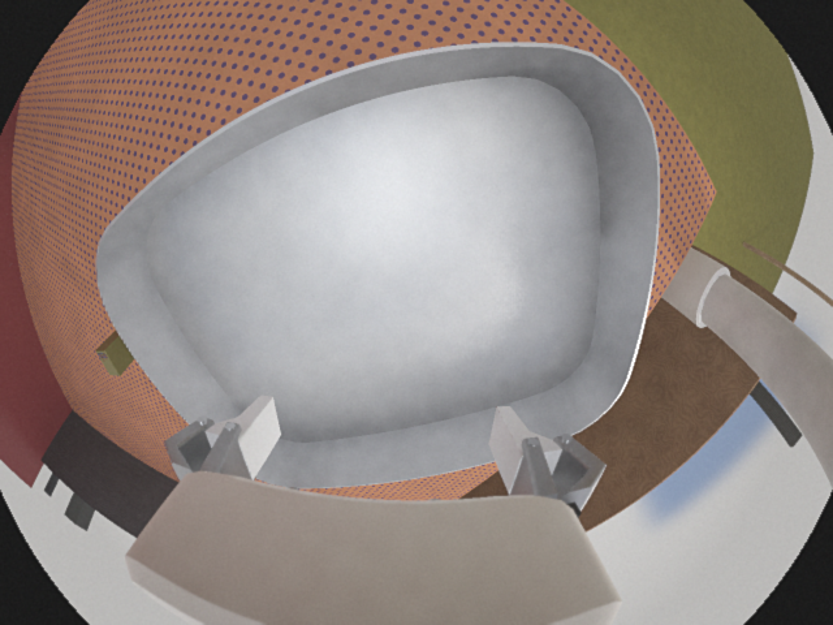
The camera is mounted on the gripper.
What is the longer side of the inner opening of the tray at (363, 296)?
39 centimeters
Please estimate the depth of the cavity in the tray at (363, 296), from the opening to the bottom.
6 centimeters
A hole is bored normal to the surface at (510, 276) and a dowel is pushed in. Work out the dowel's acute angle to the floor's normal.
0 degrees
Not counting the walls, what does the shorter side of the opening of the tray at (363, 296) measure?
29 centimeters
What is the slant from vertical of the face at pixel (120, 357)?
0 degrees
